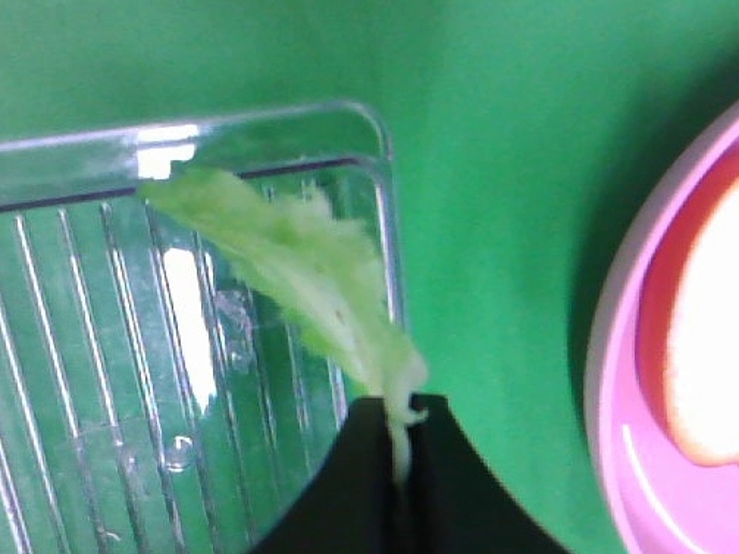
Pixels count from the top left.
Point (213,535) — depth, in centimeters? around 23.3 centimeters
Depth to point (557,322), please. (Unit: centimeters) around 23.1 centimeters
Quick sanity check: point (538,250) more than 13 centimeters out from the camera? Yes or no? yes
